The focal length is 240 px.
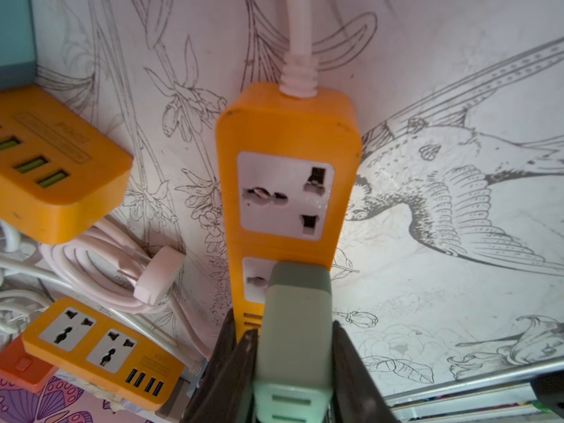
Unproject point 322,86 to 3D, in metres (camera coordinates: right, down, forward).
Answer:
(0.017, -0.047, 0.095)

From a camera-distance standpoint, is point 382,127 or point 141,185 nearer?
point 382,127

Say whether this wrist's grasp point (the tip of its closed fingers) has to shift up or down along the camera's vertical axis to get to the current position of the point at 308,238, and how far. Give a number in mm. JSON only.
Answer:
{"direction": "up", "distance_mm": 39}

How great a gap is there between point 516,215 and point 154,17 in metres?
0.174

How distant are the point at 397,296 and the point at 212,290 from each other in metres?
0.142

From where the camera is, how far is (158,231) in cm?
17.6

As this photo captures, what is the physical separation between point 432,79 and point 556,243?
9.6cm

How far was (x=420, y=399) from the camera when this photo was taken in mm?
221

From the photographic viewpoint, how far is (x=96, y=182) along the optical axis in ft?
0.400

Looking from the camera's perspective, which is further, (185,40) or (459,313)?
(459,313)

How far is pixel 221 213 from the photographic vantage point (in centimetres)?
15.0

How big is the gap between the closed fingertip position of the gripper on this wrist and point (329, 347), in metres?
0.020

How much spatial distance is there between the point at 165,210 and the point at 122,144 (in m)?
0.044

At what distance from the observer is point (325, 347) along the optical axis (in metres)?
0.081

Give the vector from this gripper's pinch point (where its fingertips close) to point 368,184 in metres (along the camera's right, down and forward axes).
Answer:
(0.037, -0.061, 0.017)

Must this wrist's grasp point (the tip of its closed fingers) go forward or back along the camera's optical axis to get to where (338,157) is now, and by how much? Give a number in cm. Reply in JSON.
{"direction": "back", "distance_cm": 2.3}

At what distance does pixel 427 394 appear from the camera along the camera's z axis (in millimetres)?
209

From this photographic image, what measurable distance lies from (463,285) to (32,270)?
31.4 cm

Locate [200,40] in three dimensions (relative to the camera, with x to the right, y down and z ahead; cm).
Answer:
(-3.3, -6.5, 9.8)

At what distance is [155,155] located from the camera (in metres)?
0.137

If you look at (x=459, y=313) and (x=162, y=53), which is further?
(x=459, y=313)

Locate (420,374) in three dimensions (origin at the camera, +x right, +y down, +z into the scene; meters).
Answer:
(0.116, 0.127, 0.196)

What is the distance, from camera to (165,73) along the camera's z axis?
0.109 m

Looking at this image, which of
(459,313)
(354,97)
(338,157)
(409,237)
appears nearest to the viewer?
(338,157)

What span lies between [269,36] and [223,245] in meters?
0.119

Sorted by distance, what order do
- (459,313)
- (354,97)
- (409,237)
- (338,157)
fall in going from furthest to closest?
(459,313) → (409,237) → (354,97) → (338,157)

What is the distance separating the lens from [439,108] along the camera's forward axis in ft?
0.289
